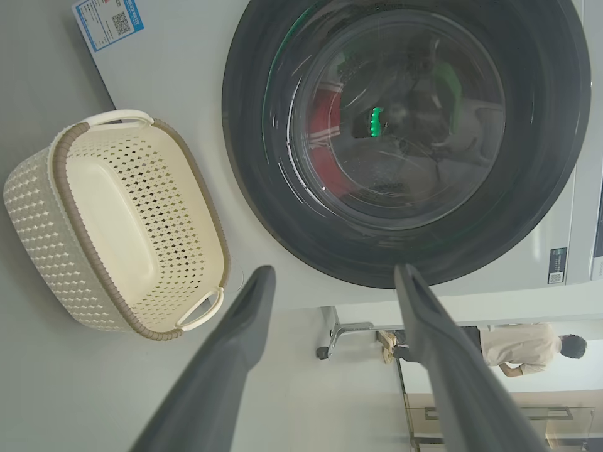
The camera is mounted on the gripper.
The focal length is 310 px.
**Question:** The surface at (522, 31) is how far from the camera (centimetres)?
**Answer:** The range from the camera to the surface at (522, 31) is 33.0 centimetres.

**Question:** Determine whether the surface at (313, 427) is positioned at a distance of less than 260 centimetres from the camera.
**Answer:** yes

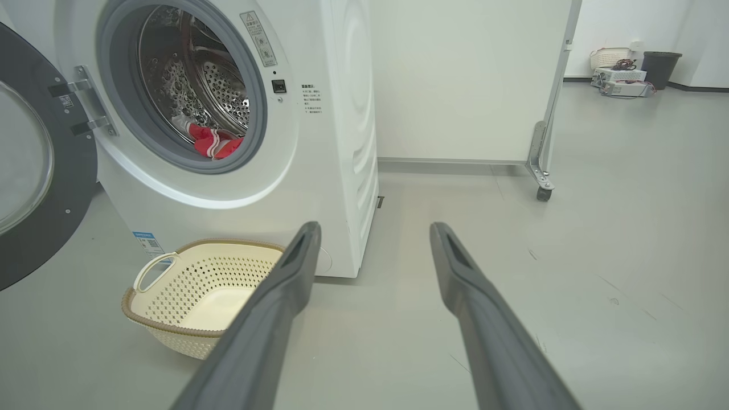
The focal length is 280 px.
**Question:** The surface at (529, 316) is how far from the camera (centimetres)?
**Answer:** The range from the camera to the surface at (529, 316) is 62.4 centimetres.

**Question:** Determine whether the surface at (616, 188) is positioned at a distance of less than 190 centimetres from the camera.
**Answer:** yes

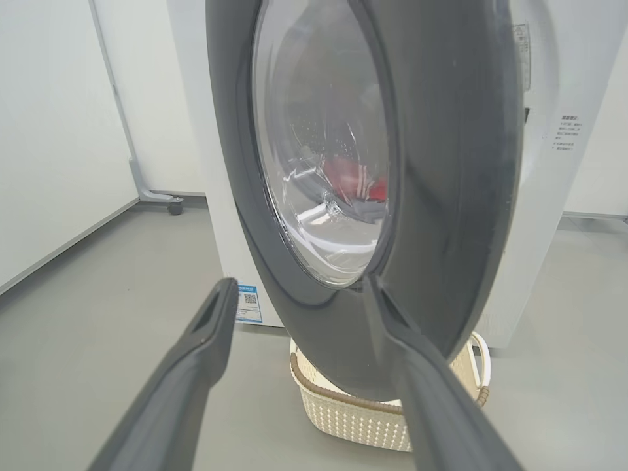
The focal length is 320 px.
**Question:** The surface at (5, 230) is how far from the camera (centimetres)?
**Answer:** The range from the camera to the surface at (5, 230) is 75.5 centimetres.

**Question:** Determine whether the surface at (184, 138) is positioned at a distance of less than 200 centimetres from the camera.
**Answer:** yes

